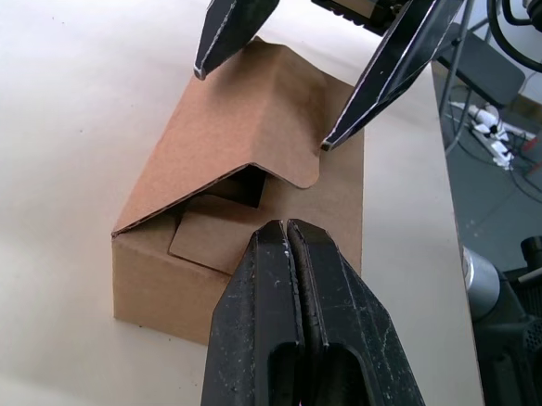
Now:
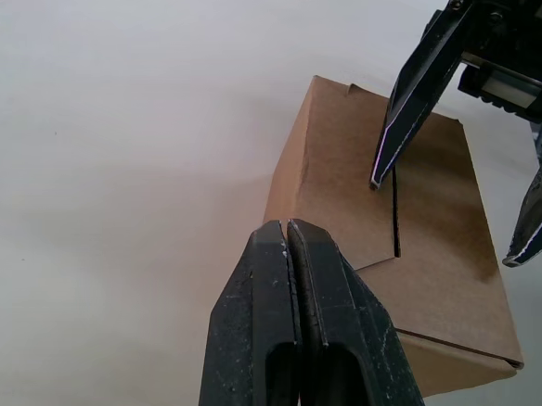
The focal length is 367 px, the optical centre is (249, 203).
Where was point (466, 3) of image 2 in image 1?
out of view
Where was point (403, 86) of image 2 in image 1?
moved
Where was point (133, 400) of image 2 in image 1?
[9, 378]
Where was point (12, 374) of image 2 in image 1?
out of view
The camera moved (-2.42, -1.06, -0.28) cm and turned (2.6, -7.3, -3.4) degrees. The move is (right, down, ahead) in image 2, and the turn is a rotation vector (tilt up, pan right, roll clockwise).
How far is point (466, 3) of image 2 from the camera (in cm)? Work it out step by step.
Match in image 1: out of view, so can't triangulate
Estimated depth ≈ 13.4 cm
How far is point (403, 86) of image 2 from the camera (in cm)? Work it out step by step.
Match in image 1: it moved, so can't triangulate
Estimated depth ≈ 13.0 cm
